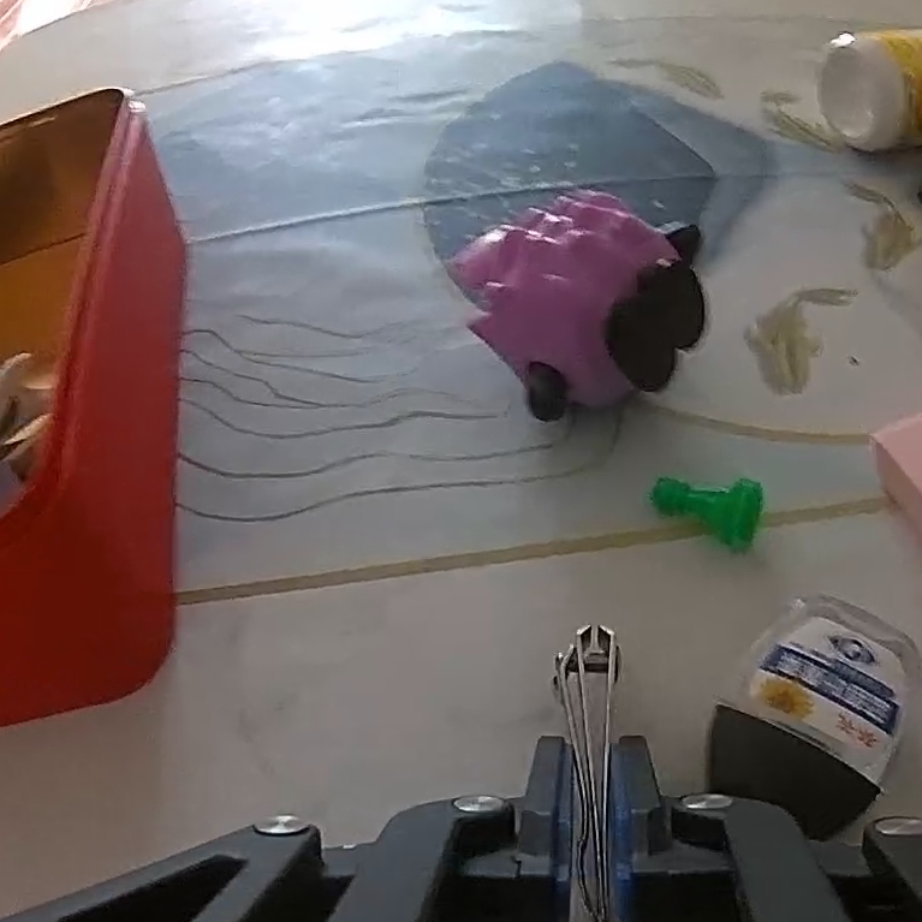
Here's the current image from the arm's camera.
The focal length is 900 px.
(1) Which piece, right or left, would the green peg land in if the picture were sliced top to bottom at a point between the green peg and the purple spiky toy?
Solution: right
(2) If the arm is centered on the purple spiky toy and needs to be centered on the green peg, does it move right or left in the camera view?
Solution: right
